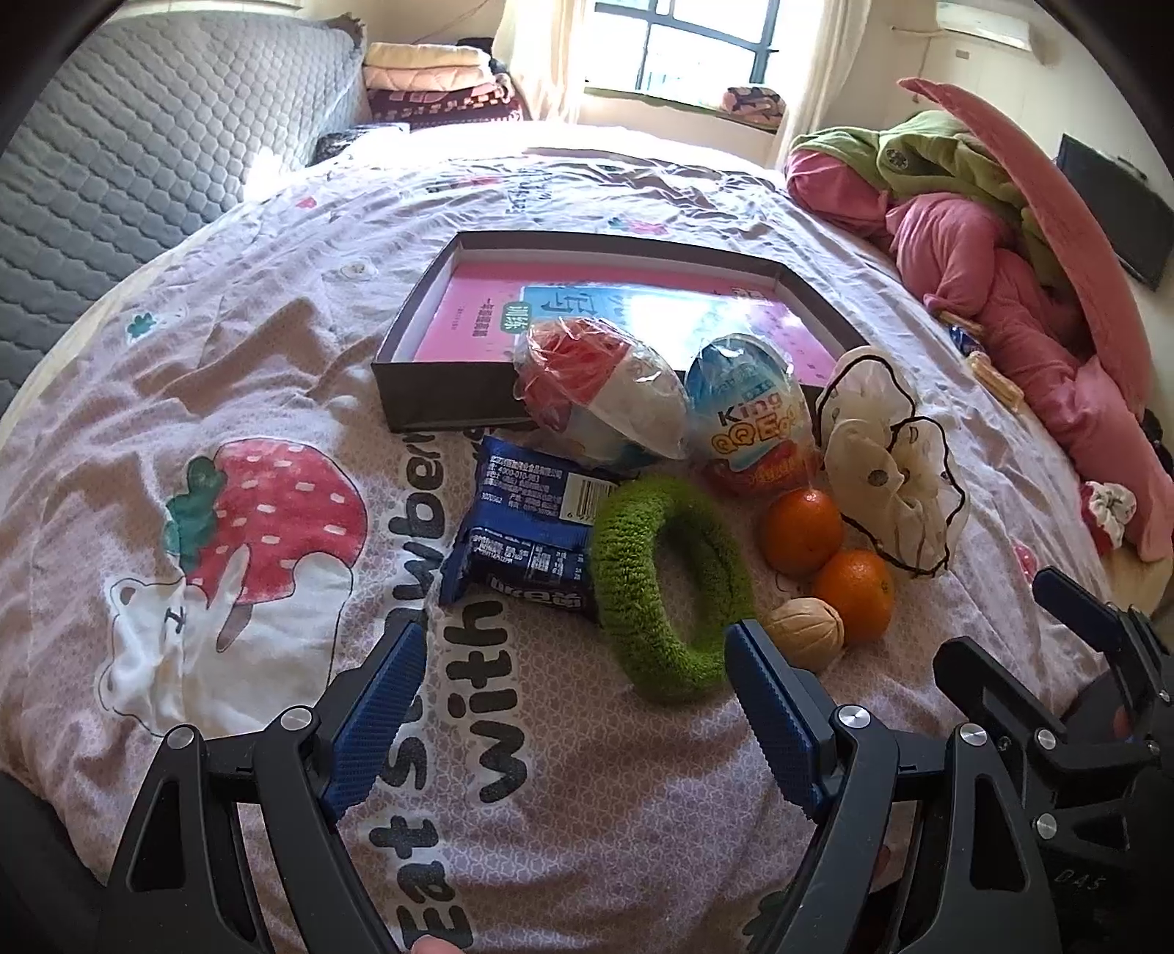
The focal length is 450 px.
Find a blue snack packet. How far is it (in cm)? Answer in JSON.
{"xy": [523, 534], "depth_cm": 15.1}
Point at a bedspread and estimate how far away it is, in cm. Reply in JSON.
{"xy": [218, 521], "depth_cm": 15.5}
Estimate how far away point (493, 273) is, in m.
0.333
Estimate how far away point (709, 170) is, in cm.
74.7
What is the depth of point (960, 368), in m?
0.339
